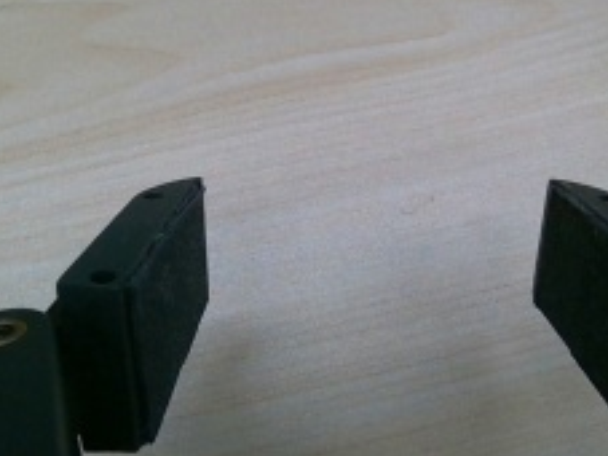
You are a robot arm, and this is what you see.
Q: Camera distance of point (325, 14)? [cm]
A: 16.0
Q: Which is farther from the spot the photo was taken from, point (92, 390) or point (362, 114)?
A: point (362, 114)
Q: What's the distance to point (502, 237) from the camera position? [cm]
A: 13.1
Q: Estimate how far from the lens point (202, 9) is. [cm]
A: 16.1
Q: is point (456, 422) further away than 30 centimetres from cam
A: No.
